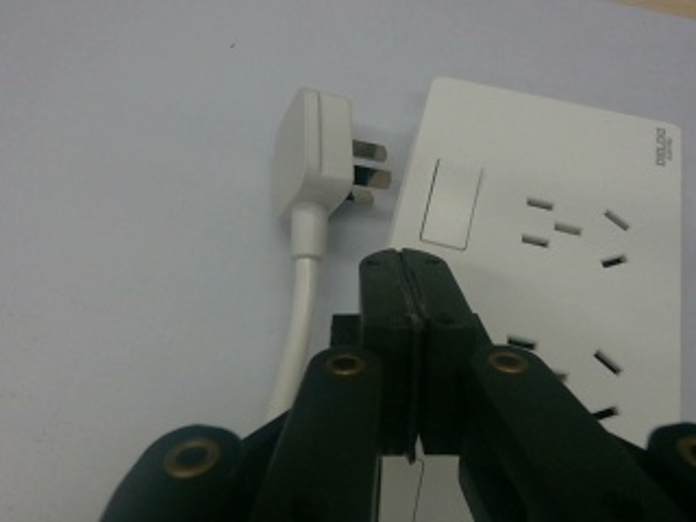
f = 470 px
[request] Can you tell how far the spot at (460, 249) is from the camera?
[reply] 5.5 inches
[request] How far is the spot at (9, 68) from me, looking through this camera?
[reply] 8.0 inches
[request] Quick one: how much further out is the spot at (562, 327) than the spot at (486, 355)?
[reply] 2.3 inches
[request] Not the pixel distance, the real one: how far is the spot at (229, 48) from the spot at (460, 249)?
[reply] 5.5 inches
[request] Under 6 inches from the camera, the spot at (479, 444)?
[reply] yes
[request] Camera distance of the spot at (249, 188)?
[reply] 7.0 inches
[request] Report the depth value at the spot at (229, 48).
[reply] 8.1 inches
